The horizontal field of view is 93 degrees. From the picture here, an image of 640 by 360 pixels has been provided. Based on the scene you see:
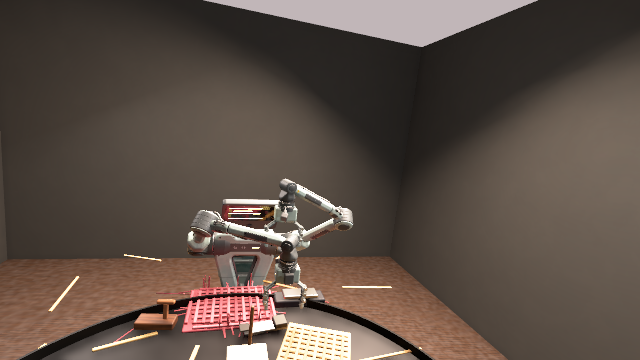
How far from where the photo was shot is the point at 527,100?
2.216m

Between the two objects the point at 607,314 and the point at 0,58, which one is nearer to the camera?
the point at 607,314

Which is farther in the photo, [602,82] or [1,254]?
[1,254]

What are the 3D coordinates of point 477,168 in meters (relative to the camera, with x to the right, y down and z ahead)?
(1.365, -0.100, 2.628)

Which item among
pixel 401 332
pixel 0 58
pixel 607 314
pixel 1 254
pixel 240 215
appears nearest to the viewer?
pixel 240 215

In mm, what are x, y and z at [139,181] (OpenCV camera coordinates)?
(-1795, 15, 3015)

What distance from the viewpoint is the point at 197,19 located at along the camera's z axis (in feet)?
9.500

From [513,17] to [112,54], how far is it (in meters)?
3.435

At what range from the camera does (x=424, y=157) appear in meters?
3.366

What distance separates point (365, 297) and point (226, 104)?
2.352m

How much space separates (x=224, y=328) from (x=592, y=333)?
2.039m

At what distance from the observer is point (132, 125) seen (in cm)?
291.1

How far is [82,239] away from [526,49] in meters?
4.225

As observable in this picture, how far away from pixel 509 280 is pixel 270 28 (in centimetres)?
309.6

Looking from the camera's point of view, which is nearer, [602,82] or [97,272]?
[602,82]

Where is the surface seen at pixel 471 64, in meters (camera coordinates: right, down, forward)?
(1.386, -1.057, 2.774)

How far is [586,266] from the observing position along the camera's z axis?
1786mm

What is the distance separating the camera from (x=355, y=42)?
3335 millimetres

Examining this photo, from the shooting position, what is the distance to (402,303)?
284.3 centimetres

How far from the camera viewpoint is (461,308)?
2702 millimetres

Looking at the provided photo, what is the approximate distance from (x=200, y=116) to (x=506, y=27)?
2.832 m

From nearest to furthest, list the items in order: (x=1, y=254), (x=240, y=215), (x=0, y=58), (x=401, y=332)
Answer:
(x=240, y=215), (x=401, y=332), (x=0, y=58), (x=1, y=254)

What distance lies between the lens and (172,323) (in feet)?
3.491
